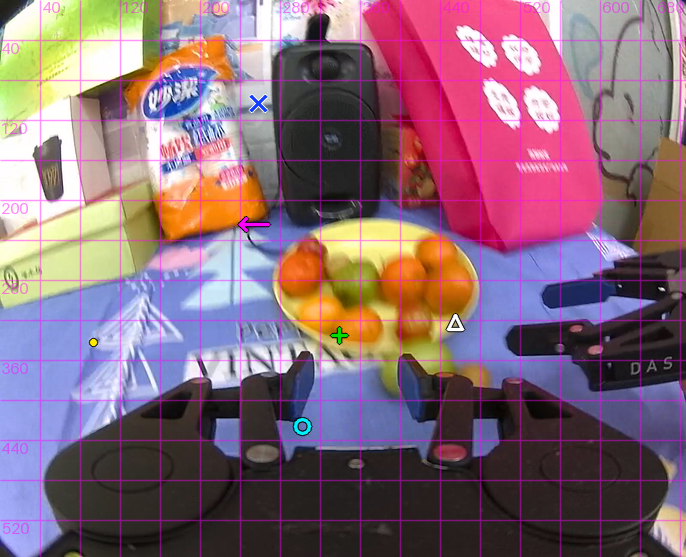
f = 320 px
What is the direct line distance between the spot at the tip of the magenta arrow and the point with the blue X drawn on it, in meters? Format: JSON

{"value_m": 0.198}

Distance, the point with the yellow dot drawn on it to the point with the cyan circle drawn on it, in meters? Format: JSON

{"value_m": 0.227}

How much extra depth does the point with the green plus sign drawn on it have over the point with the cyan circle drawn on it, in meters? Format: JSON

{"value_m": 0.049}

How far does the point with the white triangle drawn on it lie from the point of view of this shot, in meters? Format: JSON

{"value_m": 0.251}

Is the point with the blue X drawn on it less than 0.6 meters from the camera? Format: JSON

{"value": true}

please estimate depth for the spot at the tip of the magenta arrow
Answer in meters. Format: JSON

{"value_m": 0.428}

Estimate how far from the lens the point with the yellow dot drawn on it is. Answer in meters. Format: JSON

{"value_m": 0.233}

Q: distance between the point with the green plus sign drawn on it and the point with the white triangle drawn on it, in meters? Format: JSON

{"value_m": 0.094}

